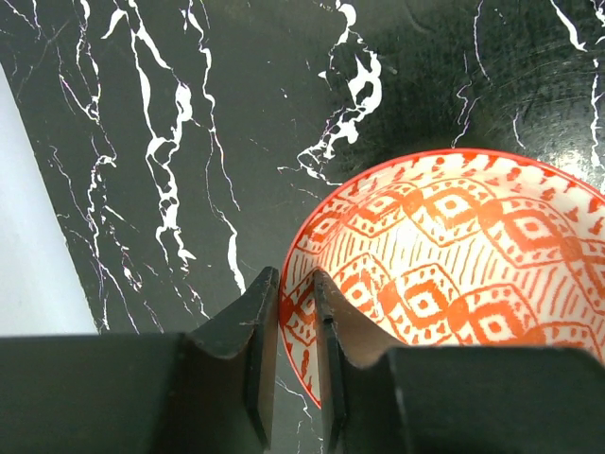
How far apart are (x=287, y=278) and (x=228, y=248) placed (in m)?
0.100

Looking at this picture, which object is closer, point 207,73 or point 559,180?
point 559,180

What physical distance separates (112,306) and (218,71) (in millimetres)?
194

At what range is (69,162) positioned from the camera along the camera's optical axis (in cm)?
25.7

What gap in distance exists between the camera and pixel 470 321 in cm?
14.9

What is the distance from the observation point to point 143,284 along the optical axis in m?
0.263

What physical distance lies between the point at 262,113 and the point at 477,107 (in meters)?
0.106

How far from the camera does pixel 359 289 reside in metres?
0.159

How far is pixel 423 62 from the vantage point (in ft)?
0.541

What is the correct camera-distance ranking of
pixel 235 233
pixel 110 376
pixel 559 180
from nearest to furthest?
pixel 110 376 → pixel 559 180 → pixel 235 233

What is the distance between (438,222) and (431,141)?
0.150 feet

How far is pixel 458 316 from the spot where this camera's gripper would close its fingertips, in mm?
67

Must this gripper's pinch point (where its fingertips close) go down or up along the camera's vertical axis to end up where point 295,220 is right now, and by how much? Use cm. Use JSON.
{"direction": "up", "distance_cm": 2.5}

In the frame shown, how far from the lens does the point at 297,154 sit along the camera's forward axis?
197 mm

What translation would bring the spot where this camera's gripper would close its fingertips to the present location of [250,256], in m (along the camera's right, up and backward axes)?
(-0.031, 0.003, -0.075)

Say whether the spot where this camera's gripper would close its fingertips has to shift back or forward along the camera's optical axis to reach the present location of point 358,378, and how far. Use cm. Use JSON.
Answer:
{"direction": "back", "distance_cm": 9.1}

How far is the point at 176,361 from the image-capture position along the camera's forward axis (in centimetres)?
3.2

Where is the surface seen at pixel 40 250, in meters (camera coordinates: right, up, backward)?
(-0.204, -0.015, -0.282)

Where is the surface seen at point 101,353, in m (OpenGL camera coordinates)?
(-0.018, -0.011, -0.033)

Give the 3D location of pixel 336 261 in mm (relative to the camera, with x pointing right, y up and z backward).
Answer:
(14, -13, -157)

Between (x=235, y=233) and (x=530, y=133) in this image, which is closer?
(x=530, y=133)

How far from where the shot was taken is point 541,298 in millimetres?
134

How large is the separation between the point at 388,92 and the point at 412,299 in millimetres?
96

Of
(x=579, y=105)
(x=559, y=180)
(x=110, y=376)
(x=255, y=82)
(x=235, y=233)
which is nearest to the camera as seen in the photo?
(x=110, y=376)

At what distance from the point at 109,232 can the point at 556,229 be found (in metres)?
0.263

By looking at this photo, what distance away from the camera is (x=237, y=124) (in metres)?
0.205

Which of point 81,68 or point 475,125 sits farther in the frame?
point 81,68
